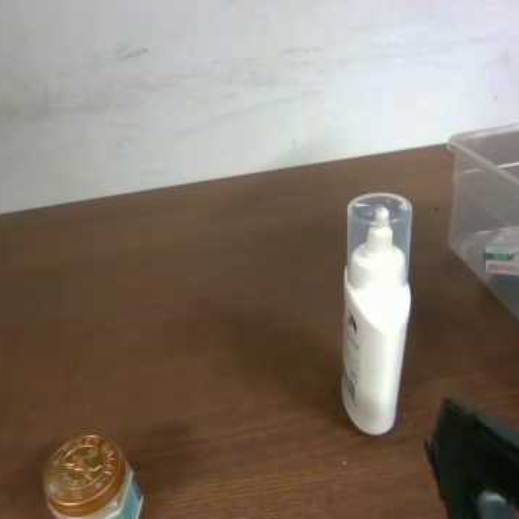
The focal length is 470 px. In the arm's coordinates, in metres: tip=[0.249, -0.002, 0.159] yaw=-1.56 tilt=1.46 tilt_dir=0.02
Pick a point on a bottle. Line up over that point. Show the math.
Bottle: at (376, 293)
Spot straight below the gripper: below the picture
Offset right in the picture ≈ 0.073 m
Offset up in the picture ≈ 0.119 m
Picture right, in the arm's axes = (cos(yaw), sin(yaw)) = (cos(-1.56), sin(-1.56)) = (0.011, -1.000)
Picture up, in the arm's axes = (-sin(yaw), cos(yaw)) = (1.000, 0.011)
Move = offset right * picture right + offset up * picture up = 0.073 * (0.011, -1.000) + 0.119 * (1.000, 0.011) = (0.120, -0.072) m
Target = tip + move = (0.249, -0.002) + (0.120, -0.072) = (0.369, -0.074) m
Distance to move = sqrt(0.120^2 + (-0.072)^2) = 0.140 m
Lined up before the move (within 0.02 m)? 0.140 >= 0.02, so no
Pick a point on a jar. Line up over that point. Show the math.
Jar: at (88, 482)
Spot straight below the gripper: below the picture
Offset right in the picture ≈ -0.071 m
Offset up in the picture ≈ 0.066 m
Picture right, in the arm's axes = (cos(yaw), sin(yaw)) = (cos(-1.56), sin(-1.56)) = (0.011, -1.000)
Picture up, in the arm's axes = (-sin(yaw), cos(yaw)) = (1.000, 0.011)
Move = offset right * picture right + offset up * picture up = -0.071 * (0.011, -1.000) + 0.066 * (1.000, 0.011) = (0.065, 0.072) m
Target = tip + move = (0.249, -0.002) + (0.065, 0.072) = (0.314, 0.070) m
Distance to move = sqrt(0.065^2 + 0.072^2) = 0.097 m
Lined up before the move (within 0.02 m)? 0.097 >= 0.02, so no
